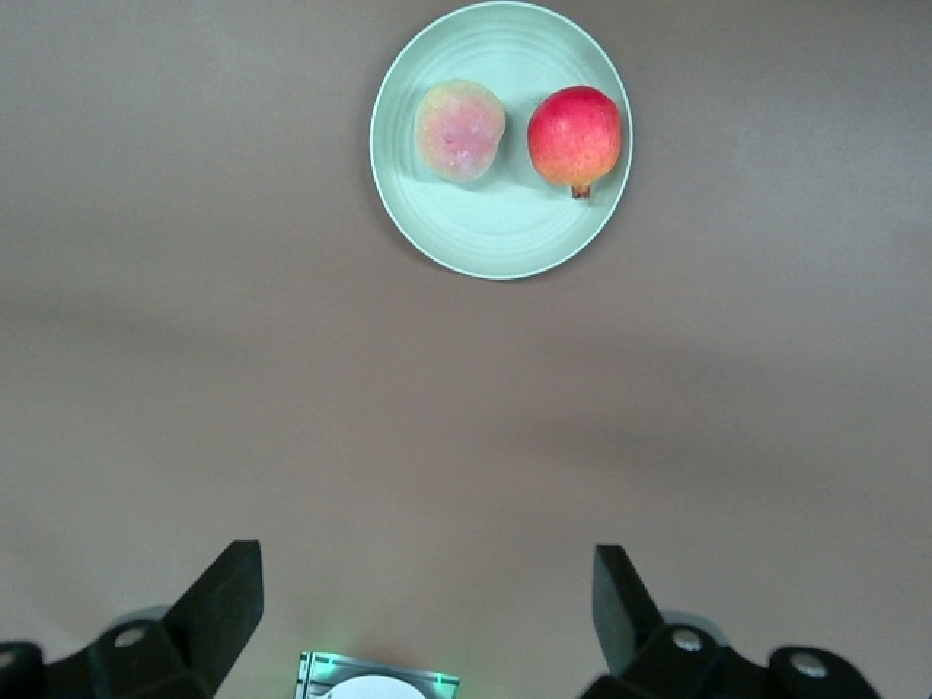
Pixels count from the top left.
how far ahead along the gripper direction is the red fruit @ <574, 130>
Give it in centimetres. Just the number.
28.9

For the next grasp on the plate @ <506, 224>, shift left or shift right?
right

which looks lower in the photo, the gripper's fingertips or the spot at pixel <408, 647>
the spot at pixel <408, 647>

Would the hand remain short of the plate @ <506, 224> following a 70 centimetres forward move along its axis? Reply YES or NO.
NO

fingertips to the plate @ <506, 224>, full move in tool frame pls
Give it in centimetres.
right 4.8, up 13.4, forward 37.3

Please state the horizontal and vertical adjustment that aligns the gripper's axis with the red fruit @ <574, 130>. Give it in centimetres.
right 9.3, up 19.7

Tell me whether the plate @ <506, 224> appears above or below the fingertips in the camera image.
above

